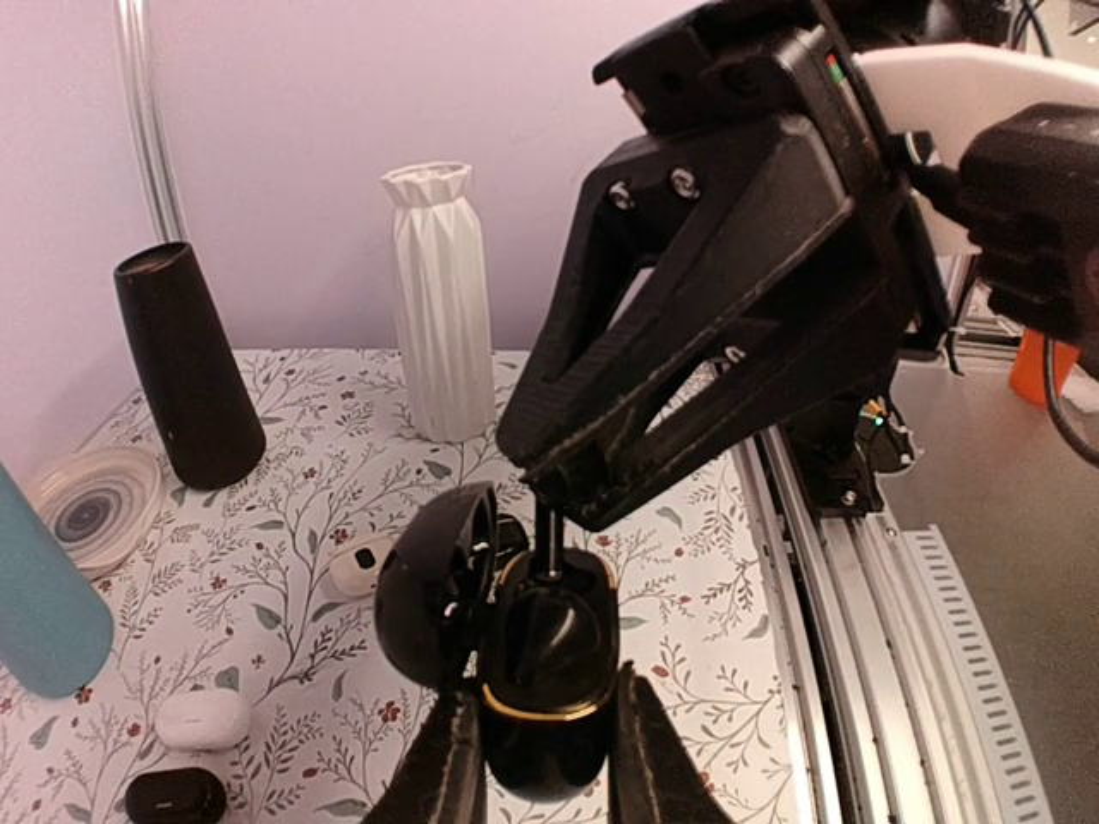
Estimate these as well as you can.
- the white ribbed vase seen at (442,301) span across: 8 cm
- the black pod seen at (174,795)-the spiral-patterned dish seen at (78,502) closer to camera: the black pod
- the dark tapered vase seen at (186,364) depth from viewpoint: 42 cm
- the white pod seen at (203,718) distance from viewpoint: 27 cm
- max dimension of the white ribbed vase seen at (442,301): 25 cm
